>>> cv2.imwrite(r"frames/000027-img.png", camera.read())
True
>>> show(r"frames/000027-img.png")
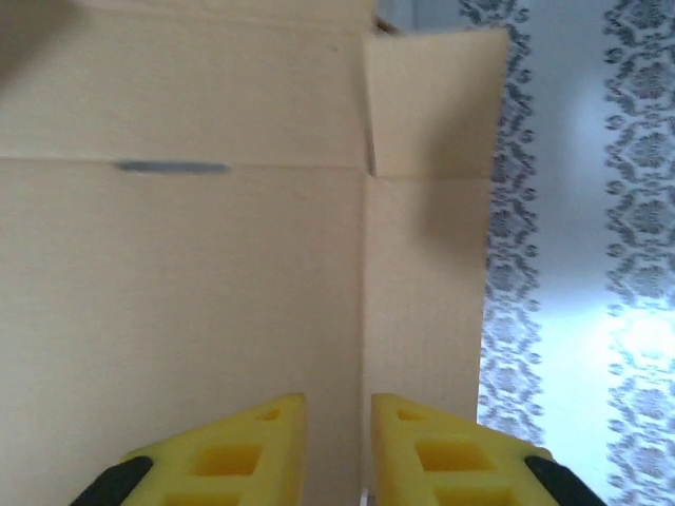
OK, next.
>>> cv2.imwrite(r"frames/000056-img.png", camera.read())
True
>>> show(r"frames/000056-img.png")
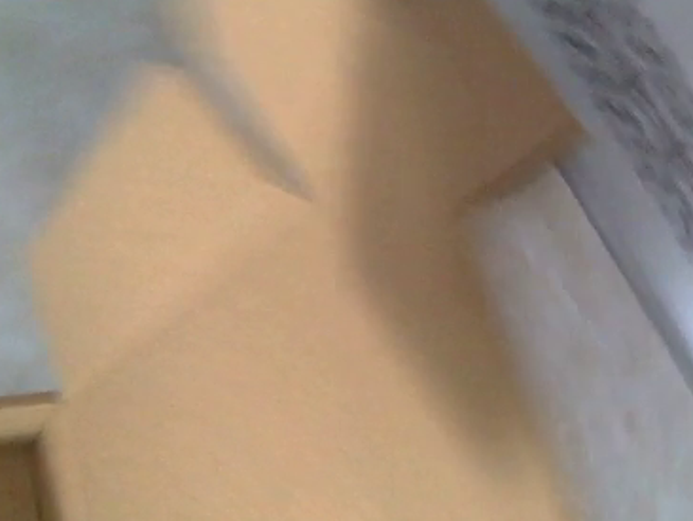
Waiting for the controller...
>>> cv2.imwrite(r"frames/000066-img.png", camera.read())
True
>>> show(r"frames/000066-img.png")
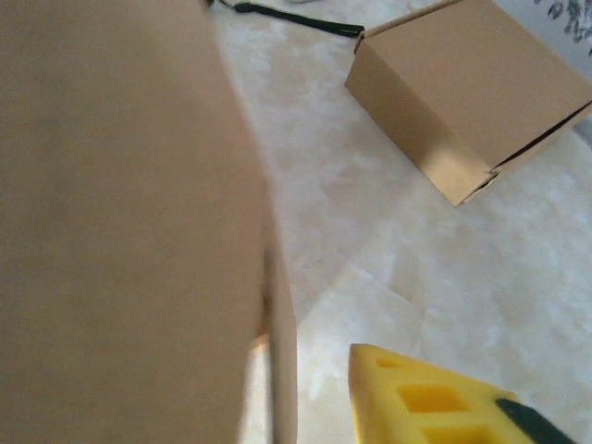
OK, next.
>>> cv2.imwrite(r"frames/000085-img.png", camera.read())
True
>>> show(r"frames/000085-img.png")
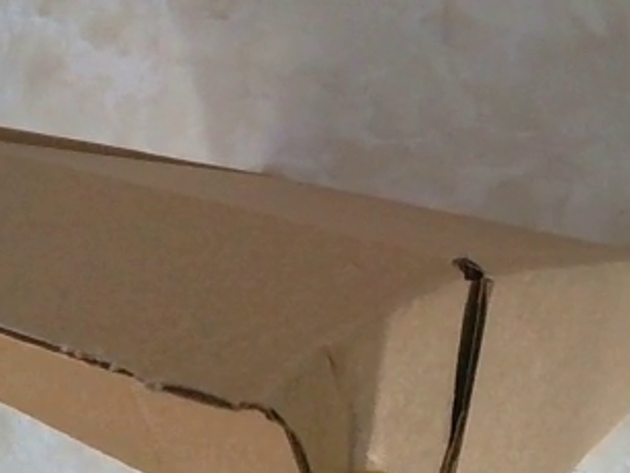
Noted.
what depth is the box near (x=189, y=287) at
Seen from the camera, the box near (x=189, y=287) lies at a depth of 10.5 centimeters.

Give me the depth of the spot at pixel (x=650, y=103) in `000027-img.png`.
Along the camera's viewing axis, the spot at pixel (x=650, y=103) in `000027-img.png` is 36.1 centimeters out.

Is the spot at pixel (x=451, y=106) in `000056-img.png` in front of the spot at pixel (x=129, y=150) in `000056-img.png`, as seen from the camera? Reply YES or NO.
NO

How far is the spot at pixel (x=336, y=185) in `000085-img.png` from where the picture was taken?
Relative to the camera, the spot at pixel (x=336, y=185) in `000085-img.png` sits at a depth of 29.8 centimeters.

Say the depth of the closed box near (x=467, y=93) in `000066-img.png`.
The closed box near (x=467, y=93) in `000066-img.png` lies at roughly 27.7 centimeters from the camera.

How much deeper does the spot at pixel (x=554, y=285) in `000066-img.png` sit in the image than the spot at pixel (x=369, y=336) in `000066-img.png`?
Seen from the camera, the spot at pixel (x=554, y=285) in `000066-img.png` lies further off than the spot at pixel (x=369, y=336) in `000066-img.png` by about 3.6 centimeters.

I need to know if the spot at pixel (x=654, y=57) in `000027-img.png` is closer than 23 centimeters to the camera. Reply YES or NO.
NO

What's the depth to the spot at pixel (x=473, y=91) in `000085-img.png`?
The camera's distance to the spot at pixel (x=473, y=91) in `000085-img.png` comes out to 26.9 centimeters.

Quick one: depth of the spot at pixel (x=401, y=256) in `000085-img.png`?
The distance from the camera to the spot at pixel (x=401, y=256) in `000085-img.png` is 11.5 centimeters.

